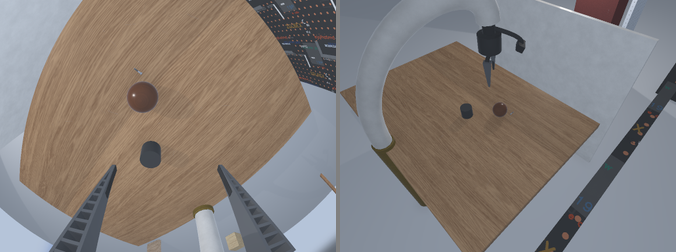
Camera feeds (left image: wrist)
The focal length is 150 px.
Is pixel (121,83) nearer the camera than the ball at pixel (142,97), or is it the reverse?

ball at pixel (142,97)

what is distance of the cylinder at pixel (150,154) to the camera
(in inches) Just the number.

14.8

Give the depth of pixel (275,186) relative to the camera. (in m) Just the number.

1.457

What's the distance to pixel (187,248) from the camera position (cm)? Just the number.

198.8

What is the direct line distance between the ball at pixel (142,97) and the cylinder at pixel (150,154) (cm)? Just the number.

15.2

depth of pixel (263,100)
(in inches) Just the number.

15.1

